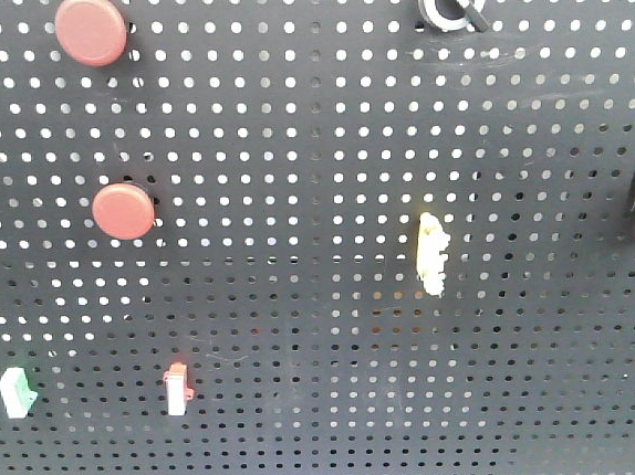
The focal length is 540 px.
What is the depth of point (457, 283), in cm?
41.1
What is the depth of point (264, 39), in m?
0.332
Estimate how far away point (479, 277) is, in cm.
40.9
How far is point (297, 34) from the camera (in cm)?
33.2
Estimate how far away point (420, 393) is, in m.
0.453
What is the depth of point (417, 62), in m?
0.340
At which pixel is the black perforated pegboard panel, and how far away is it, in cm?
(532, 381), 45.1 cm
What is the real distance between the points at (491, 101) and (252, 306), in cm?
22.2
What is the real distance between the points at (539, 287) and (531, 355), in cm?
6.2
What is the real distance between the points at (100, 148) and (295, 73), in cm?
13.8
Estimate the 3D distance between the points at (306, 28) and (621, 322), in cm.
32.6
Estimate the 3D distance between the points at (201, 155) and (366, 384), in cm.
22.7
